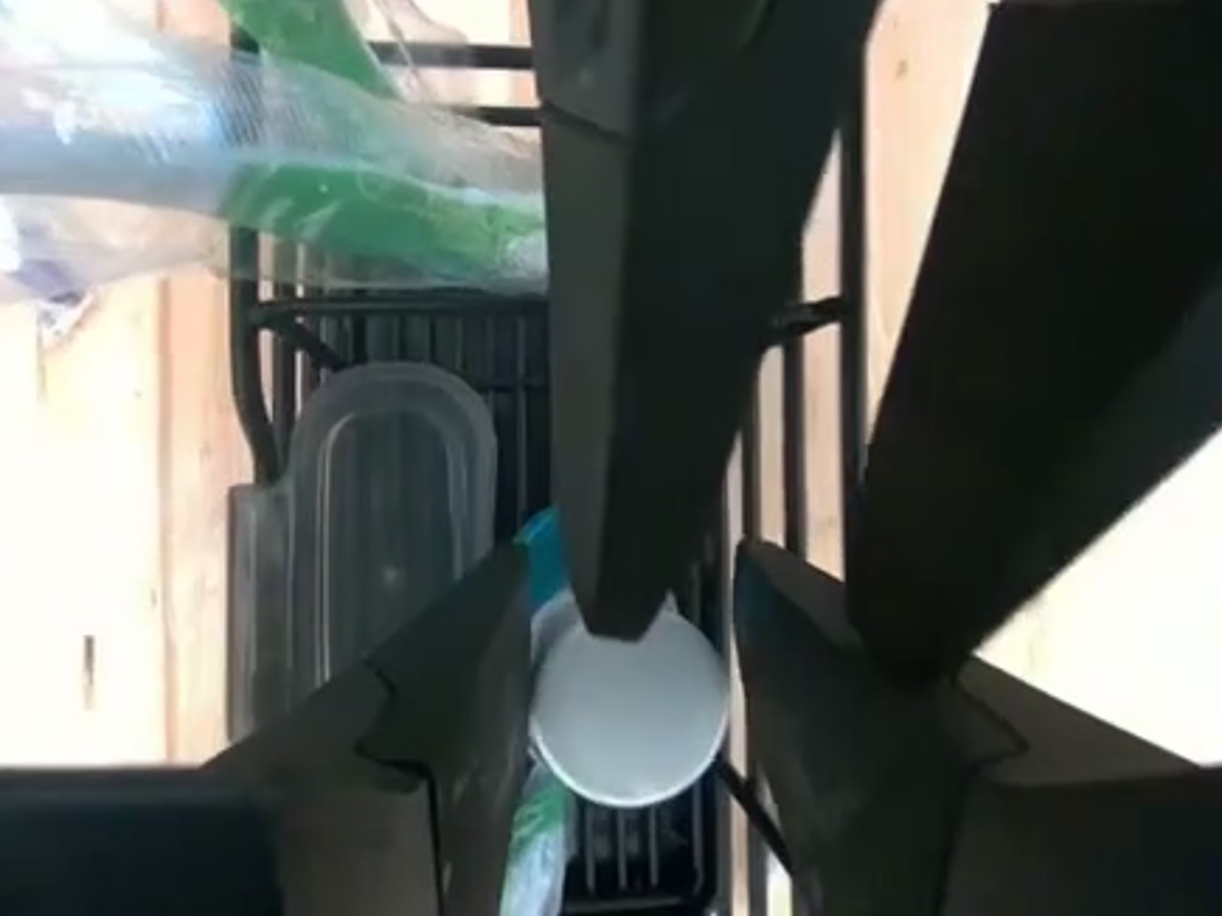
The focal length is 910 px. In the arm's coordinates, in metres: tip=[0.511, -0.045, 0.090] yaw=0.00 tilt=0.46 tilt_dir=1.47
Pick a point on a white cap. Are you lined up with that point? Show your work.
White cap: at (630, 695)
Where the gripper would land: (586, 549)
Error right in the image ~ -0.003 m
Error up in the image ~ -0.012 m
Image right, in the arm's axes = (cos(yaw), sin(yaw)) = (cos(0.00), sin(0.00)) = (1.000, 0.000)
Image up, in the arm's axes = (-sin(yaw), cos(yaw)) = (0.000, 1.000)
Move = error right * image right + error up * image up = -0.003 * (1.000, 0.000) + (-0.012) * (0.000, 1.000) = (-0.003, -0.012) m
Target = tip + move = (0.511, -0.045) + (-0.003, -0.012) = (0.508, -0.057) m
Distance to move = sqrt((-0.003)**2 + (-0.012)**2) = 0.012 m
Lined up (within 0.02 m)? 0.012 < 0.02, so yes
